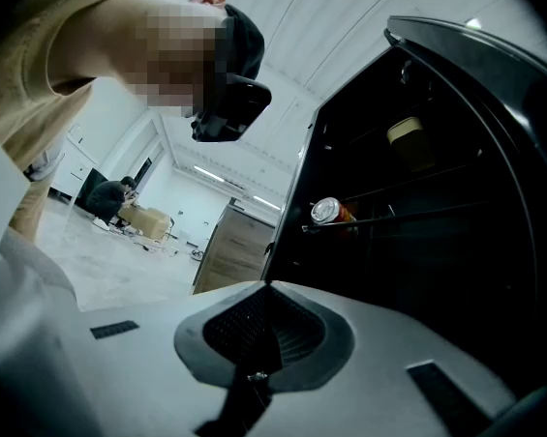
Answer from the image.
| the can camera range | 254 millimetres. |
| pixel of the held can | Not in frame. |
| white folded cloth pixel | Not in this picture. |
